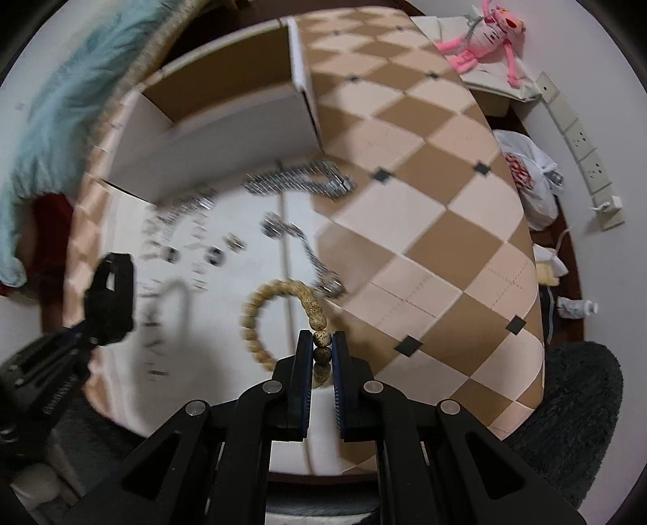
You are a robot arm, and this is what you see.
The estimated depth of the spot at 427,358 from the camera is 14.7 centimetres.
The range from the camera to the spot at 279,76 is 19.6 centimetres.
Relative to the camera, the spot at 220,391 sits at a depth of 16.9 centimetres.
